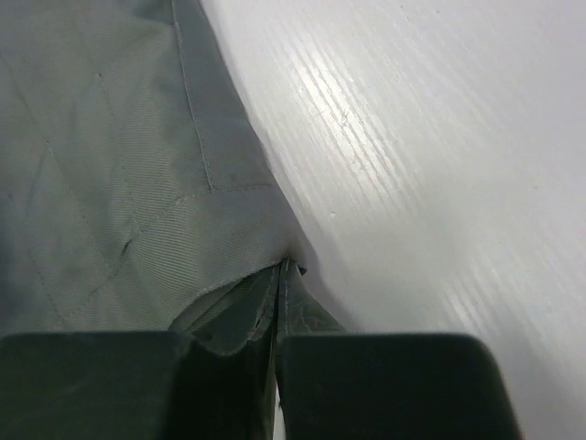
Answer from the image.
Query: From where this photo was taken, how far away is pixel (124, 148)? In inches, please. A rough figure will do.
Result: 7 in
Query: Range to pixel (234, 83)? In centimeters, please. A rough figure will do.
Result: 19 cm
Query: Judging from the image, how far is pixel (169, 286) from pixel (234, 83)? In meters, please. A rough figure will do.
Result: 0.11 m
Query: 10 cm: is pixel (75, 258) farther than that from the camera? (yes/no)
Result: yes
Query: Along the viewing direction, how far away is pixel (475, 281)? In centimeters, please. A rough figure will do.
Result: 15 cm
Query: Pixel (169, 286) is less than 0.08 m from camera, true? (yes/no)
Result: no
